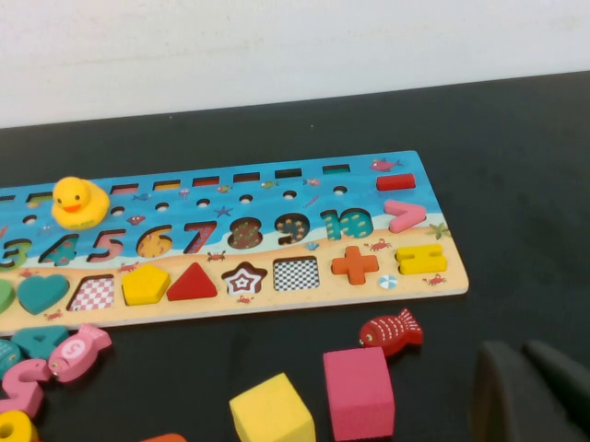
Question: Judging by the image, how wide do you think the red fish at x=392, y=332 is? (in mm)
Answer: 29 millimeters

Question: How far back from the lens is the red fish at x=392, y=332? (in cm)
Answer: 40.4 centimeters

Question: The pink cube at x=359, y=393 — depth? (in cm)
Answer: 33.6 centimeters

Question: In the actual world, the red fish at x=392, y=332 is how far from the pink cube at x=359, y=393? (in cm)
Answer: 7.9 centimeters

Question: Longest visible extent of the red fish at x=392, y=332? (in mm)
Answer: 45 millimeters

